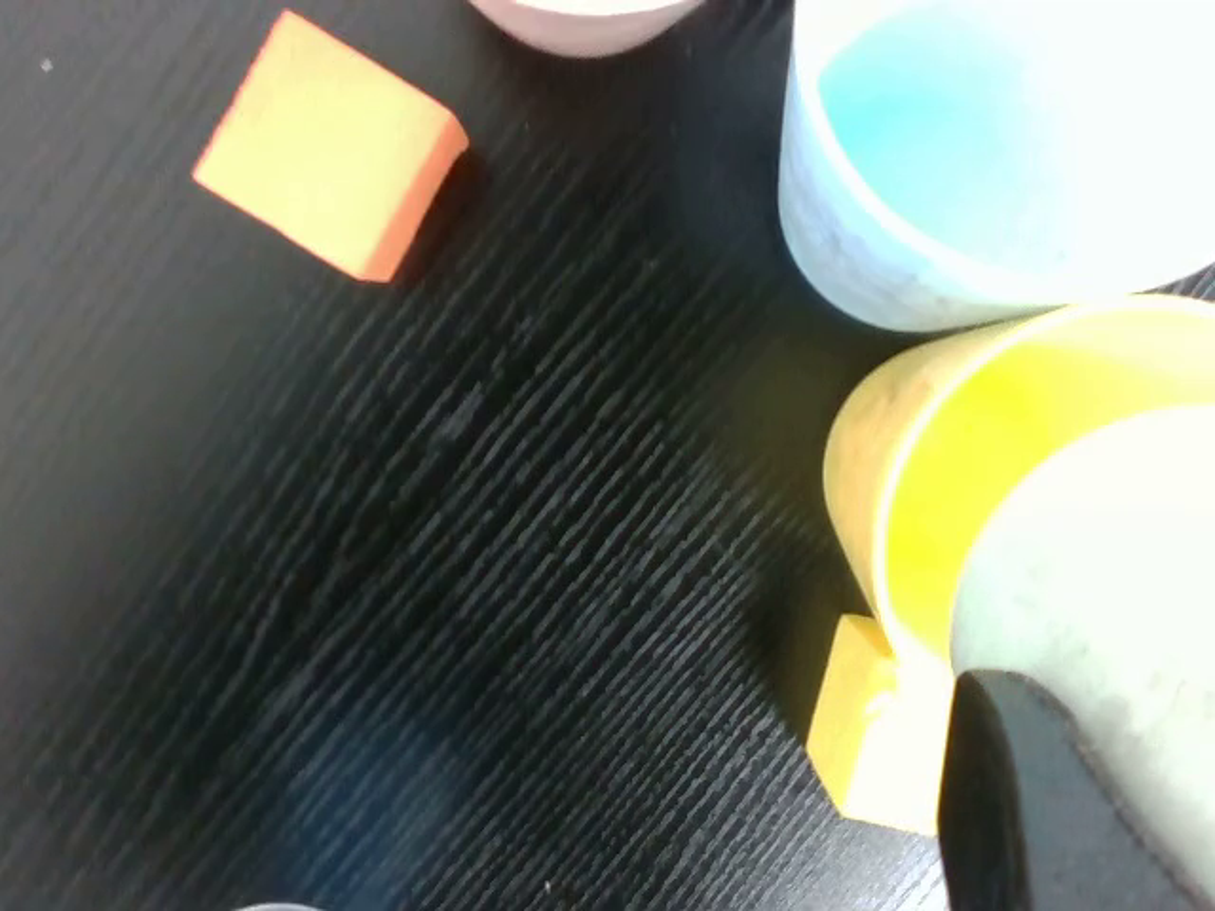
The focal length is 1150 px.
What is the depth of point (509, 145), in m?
0.27
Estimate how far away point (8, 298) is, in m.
0.27
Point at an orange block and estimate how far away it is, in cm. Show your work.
Pixel: (335, 145)
Endpoints: (284, 236), (385, 68)
Span in pixels = √((385 - 284)² + (236 - 68)²) = 196 px
Actual span ≈ 3.8 cm
Depth = focal length · actual span / span in pixels = 1150 · 3.8 / 196 = 22.3 cm
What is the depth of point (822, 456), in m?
0.28
